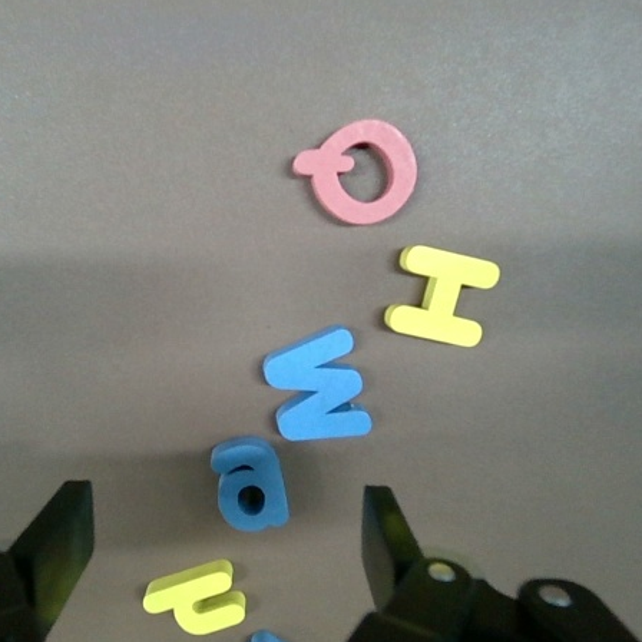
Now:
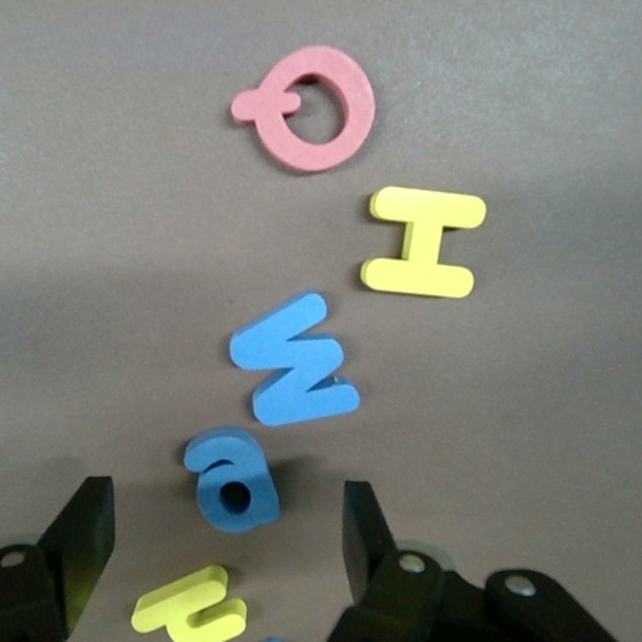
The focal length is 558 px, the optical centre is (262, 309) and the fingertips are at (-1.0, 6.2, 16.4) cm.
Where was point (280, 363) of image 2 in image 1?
[306, 386]
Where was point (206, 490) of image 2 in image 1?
[226, 491]
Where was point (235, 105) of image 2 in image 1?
[298, 160]
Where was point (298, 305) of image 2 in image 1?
[329, 338]
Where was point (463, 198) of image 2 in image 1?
[481, 262]
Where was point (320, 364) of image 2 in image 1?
[341, 391]
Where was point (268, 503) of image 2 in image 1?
[279, 508]
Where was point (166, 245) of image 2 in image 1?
[218, 271]
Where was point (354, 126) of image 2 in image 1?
[396, 191]
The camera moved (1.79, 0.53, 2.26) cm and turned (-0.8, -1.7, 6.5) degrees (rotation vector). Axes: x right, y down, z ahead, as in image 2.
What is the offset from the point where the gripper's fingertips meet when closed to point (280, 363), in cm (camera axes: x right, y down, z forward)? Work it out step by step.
Match in image 1: (306, 386)
Lens distortion: small
Corrected for the turn = (306, 386) rotated by (0.8, 1.7, -6.5) degrees = (331, 372)
Disparity in x = 331 - 280 = 51 px
Pixels from centre = 331 - 262 = 69 px
Depth = (focal length * move right - pixels from centre * move ahead) / disparity = (558 * 1.79 - 69 * 2.26) / 51 = (998.82 - 155.94) / 51 = 842.88 / 51 = 16.5 cm
Right of the camera = (x - centre x) * depth / focal length = (280 - 262) * 16.5 / 558 = 0.5 cm
Down from the camera = (y - centre y) * depth / focal length = (363 - 309) * 16.5 / 558 = 1.6 cm
From the fingertips = (right, down, depth) - fingertips = (0.5, 1.6, 16.5) - (-1.0, 6.2, 16.4) = (1.5, -4.6, 0.1) cm
Is that point where the fingertips would close? no
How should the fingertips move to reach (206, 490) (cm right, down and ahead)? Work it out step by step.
Match in image 1: (226, 491)
Lens distortion: small
Corrected for the turn = (226, 491) rotated by (0.8, 1.7, -6.5) degrees = (263, 484)
Disparity in x = 263 - 206 = 57 px
Pixels from centre = 263 - 262 = 1 px
Depth = (focal length * move right - pixels from centre * move ahead) / disparity = (558 * 1.79 - 1 * 2.26) / 57 = (998.82 - 2.26) / 57 = 996.56 / 57 = 17.5 cm
Right of the camera = (x - centre x) * depth / focal length = (206 - 262) * 17.5 / 558 = -1.8 cm
Down from the camera = (y - centre y) * depth / focal length = (490 - 309) * 17.5 / 558 = 5.7 cm
From the fingertips = (right, down, depth) - fingertips = (-1.8, 5.7, 17.5) - (-1.0, 6.2, 16.4) = (-0.8, -0.5, 1.1) cm
Is that point where the fingertips would close? maybe
